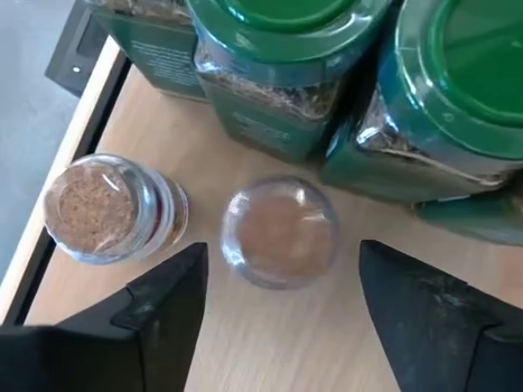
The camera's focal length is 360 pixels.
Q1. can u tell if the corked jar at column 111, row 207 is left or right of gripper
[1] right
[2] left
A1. 2

